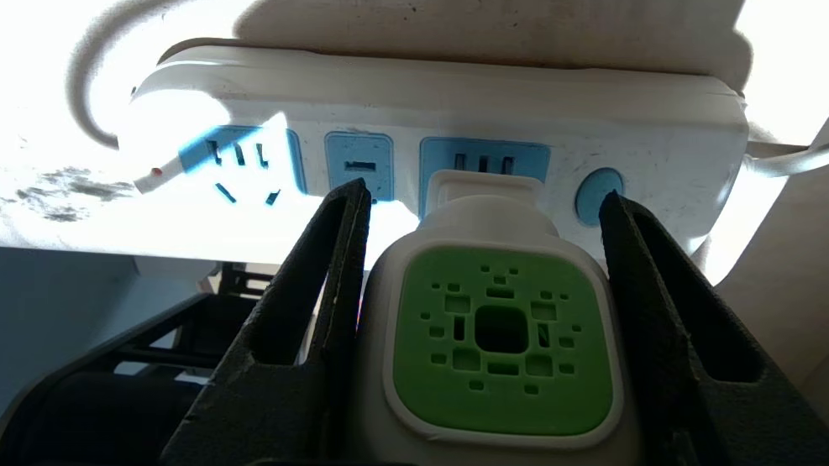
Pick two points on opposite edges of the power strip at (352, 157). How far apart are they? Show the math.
Real size ≈ 17.5 cm
Edges: (120, 143), (732, 180)
Size in pixels = √((732 − 120)² + (180 − 143)²) = 613 px
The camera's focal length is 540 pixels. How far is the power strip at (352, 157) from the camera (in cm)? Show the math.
Depth = focal length × real size ÷ size in pixels = 540 × 17.5 ÷ 613 = 15.4 cm
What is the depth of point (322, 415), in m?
0.071
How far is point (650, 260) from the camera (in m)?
0.091
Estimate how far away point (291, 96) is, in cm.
14.4
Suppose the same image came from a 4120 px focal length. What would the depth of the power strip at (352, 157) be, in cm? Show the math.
Depth = focal length × real size ÷ size in pixels = 4120 × 17.5 ÷ 613 = 117.6 cm
